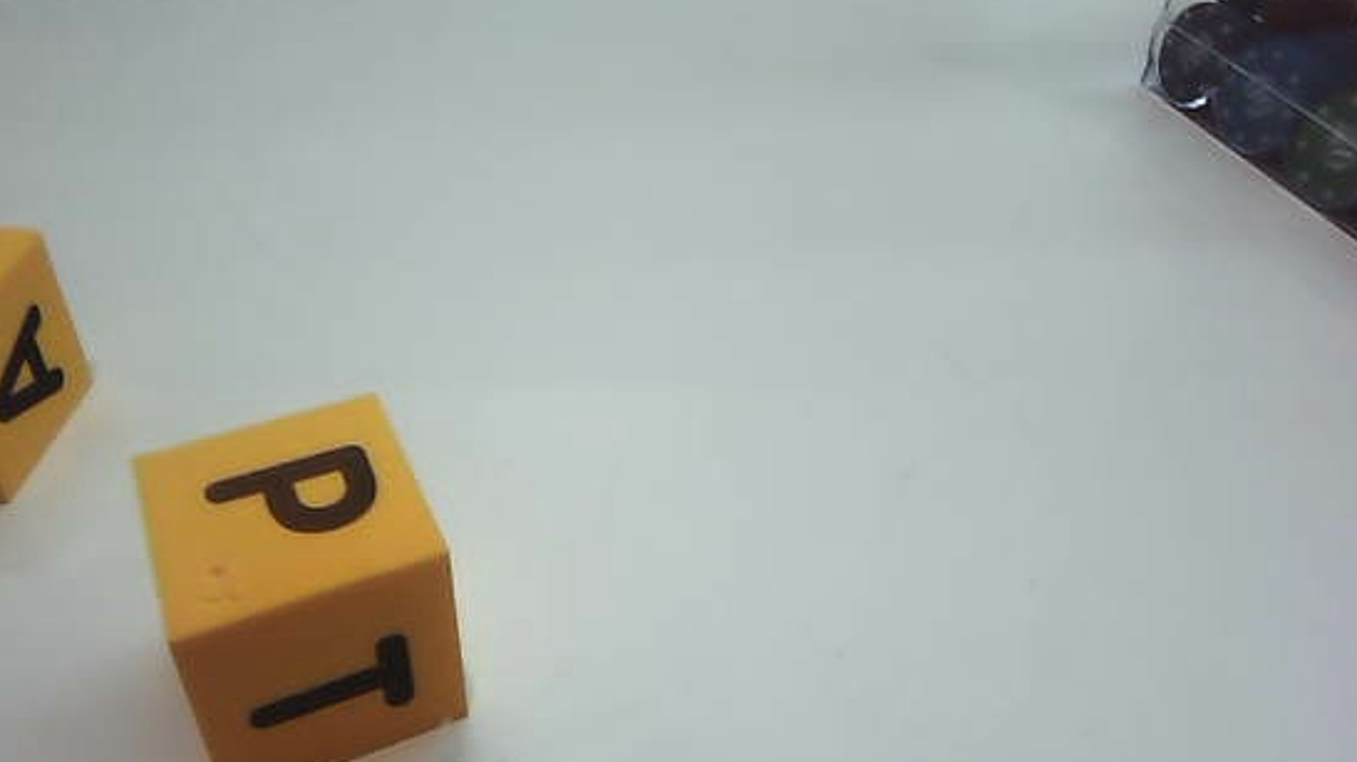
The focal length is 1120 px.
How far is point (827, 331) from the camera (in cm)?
34.5
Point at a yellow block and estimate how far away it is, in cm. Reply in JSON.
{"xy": [293, 539], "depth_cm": 21.0}
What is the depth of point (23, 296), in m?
0.288
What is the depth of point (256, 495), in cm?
21.9
